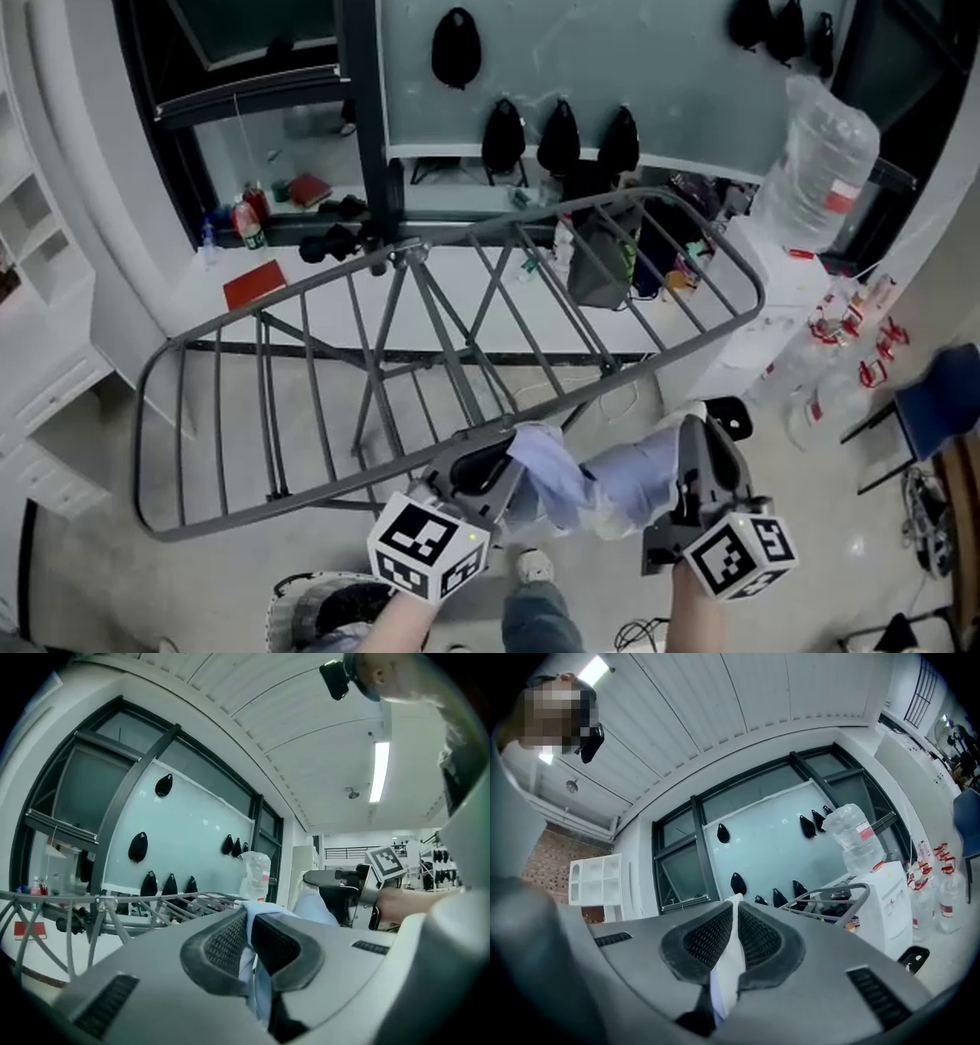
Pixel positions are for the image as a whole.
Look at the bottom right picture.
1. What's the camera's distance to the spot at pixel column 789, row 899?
Close to 99.9 centimeters.
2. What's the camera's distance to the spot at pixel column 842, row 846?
Close to 61.0 centimeters.
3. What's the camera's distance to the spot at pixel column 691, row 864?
Close to 154.3 centimeters.
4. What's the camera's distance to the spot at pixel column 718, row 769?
Close to 142.9 centimeters.
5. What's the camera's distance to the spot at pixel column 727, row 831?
Close to 139.3 centimeters.
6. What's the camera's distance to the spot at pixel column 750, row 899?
Close to 111.9 centimeters.
